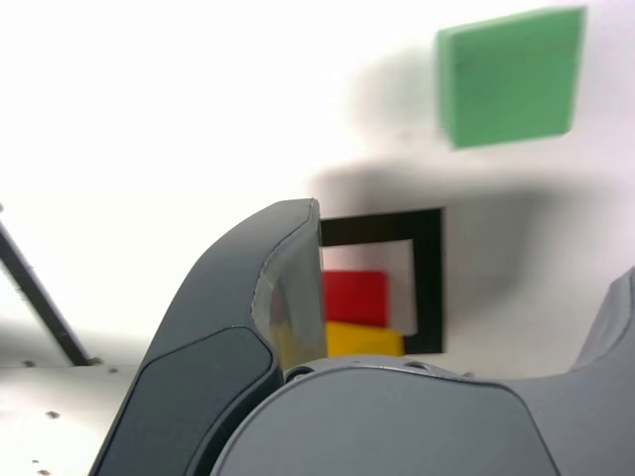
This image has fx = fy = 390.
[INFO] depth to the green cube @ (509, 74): 0.127 m
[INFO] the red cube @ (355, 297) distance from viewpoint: 0.206 m
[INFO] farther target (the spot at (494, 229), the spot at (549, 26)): the spot at (494, 229)
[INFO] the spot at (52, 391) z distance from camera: 0.329 m
